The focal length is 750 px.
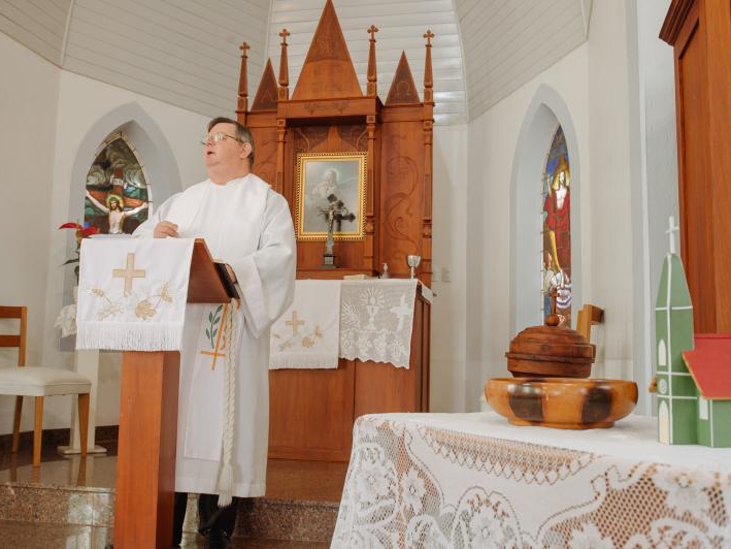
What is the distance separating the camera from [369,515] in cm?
134

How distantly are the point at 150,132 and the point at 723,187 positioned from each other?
613 cm

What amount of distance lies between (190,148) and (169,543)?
17.5 ft

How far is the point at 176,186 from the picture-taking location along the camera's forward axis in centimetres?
735

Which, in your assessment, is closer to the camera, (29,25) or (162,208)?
(162,208)

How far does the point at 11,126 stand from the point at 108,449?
2711mm

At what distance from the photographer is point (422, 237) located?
660 centimetres

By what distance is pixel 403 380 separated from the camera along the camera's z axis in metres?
5.11

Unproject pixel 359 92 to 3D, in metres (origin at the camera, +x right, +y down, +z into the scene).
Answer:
(-0.05, -1.62, 6.67)

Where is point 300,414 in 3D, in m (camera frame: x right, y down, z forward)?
(-0.45, 0.97, 5.22)

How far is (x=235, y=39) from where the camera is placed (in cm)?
787

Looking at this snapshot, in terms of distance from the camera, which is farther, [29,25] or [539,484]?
[29,25]

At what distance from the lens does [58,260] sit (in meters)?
6.50

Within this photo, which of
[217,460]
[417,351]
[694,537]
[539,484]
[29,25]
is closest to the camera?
[694,537]

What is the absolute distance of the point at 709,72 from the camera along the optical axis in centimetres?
213

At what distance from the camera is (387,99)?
6924mm

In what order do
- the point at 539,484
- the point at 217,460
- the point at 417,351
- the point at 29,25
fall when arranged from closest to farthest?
the point at 539,484 → the point at 217,460 → the point at 417,351 → the point at 29,25

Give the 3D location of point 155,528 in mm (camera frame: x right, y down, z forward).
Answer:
(-735, 888, 2629)

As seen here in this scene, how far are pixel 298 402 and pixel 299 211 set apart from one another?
83.8 inches

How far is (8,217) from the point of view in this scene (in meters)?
6.05

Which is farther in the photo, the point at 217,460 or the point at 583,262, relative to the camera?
the point at 583,262

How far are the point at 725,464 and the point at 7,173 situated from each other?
6.20 metres

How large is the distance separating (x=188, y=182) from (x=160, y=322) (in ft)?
16.3
